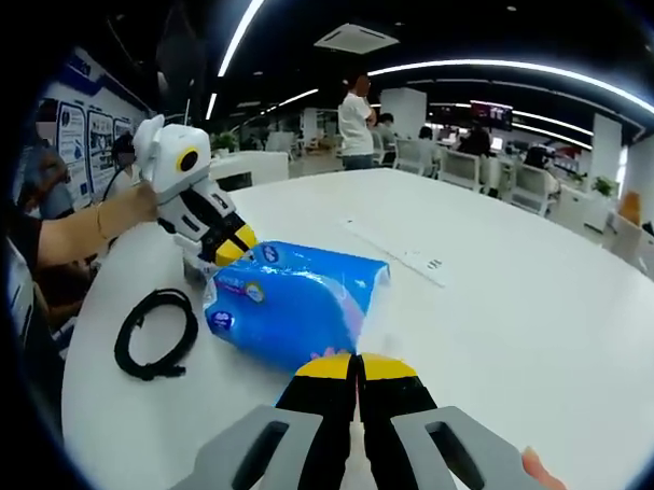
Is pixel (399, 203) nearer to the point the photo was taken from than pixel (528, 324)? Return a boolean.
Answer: False
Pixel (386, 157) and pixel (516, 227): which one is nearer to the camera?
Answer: Pixel (516, 227).
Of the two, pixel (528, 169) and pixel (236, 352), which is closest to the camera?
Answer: Pixel (236, 352).
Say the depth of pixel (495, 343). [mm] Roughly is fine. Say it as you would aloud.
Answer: One hundred seventy-one millimetres.
